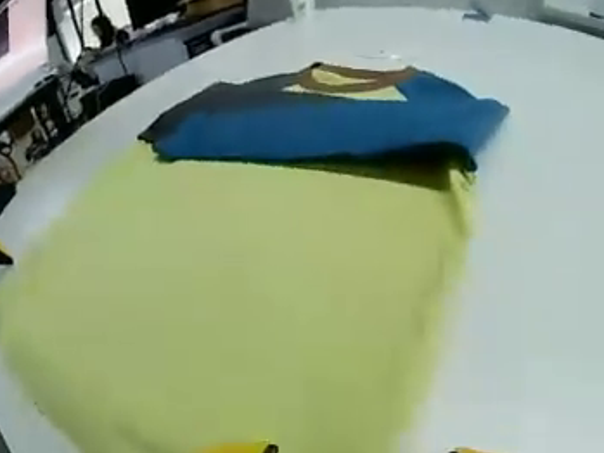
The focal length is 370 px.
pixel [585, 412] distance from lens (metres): 0.099
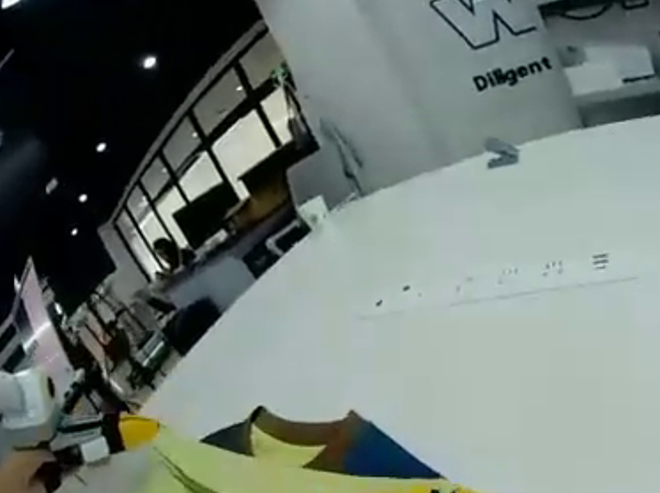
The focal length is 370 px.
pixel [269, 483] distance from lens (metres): 0.180
